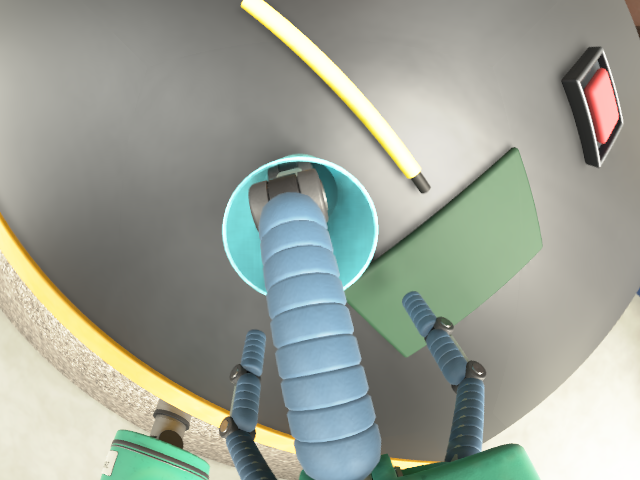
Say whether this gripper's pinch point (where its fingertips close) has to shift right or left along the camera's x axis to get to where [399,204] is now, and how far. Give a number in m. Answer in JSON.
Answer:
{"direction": "right", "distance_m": 0.062}

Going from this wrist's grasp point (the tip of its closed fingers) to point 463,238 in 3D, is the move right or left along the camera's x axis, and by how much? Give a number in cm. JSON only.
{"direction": "right", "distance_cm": 12.8}

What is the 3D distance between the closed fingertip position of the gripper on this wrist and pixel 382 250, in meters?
0.07

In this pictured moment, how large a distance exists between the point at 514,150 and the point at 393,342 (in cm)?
22.9

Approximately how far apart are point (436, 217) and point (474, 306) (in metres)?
0.13

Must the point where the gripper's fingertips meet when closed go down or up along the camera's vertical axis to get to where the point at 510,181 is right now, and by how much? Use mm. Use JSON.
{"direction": "up", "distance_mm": 83}

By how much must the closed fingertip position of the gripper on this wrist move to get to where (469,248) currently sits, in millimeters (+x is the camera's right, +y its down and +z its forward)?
(138, -21, 38)

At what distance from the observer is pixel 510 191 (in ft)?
0.63

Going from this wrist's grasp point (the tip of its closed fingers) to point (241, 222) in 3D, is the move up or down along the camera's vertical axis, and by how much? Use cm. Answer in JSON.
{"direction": "up", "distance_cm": 3.7}

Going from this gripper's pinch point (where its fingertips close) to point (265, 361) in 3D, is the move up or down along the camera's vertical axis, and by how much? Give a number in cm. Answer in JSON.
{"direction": "down", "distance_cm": 10.8}

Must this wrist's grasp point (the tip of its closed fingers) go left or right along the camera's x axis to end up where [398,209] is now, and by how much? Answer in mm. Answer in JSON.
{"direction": "right", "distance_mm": 62}

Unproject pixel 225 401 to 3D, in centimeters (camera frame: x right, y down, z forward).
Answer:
(-13.4, 23.0, 29.6)

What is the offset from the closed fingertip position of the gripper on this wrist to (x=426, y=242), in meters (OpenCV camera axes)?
(0.088, -0.026, 0.031)

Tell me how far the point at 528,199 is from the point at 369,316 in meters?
0.20

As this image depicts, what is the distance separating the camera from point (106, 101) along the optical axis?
138 millimetres

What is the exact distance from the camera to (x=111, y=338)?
238 millimetres

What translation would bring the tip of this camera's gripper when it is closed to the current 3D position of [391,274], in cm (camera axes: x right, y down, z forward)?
(6.0, 0.1, 4.1)

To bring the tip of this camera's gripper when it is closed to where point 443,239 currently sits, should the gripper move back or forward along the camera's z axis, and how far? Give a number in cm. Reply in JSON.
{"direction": "forward", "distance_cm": 3.1}

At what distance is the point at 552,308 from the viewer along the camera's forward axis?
0.29 metres

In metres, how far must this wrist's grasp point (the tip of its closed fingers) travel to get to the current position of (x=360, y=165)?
0.09
